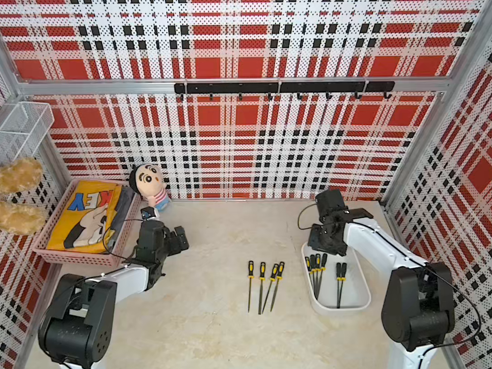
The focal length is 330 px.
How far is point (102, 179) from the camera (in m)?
1.219
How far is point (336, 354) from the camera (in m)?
0.876
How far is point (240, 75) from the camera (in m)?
0.911
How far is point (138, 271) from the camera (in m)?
0.699
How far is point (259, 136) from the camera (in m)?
1.084
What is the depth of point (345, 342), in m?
0.900
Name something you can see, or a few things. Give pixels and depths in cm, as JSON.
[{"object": "cartoon boy plush doll", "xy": [146, 178], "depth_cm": 110.6}, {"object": "pink perforated basket", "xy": [88, 258], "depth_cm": 102.1}, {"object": "yellow printed folded cloth", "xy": [86, 222], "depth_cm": 108.7}]
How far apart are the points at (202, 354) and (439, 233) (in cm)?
79.0
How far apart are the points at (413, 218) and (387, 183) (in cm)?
16.1
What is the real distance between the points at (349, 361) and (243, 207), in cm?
63.8
